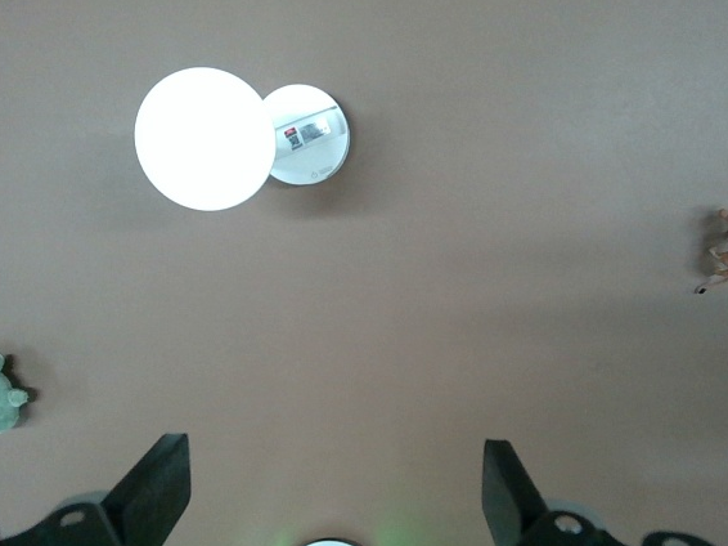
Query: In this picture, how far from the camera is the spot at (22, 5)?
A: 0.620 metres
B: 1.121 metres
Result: A: 0.620 metres
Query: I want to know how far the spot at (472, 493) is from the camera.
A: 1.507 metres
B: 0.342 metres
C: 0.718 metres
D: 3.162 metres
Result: C: 0.718 metres
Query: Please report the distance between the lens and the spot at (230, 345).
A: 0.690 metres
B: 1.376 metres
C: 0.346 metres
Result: A: 0.690 metres
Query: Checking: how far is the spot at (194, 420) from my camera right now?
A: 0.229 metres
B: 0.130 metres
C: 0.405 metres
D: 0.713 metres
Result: D: 0.713 metres
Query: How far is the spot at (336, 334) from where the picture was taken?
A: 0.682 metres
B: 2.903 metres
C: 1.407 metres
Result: A: 0.682 metres
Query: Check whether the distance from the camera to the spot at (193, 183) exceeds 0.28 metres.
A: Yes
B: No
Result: A: Yes
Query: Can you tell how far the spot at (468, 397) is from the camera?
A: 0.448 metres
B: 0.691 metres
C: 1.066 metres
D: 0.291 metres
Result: B: 0.691 metres
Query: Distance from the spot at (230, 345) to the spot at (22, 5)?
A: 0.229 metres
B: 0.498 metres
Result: B: 0.498 metres
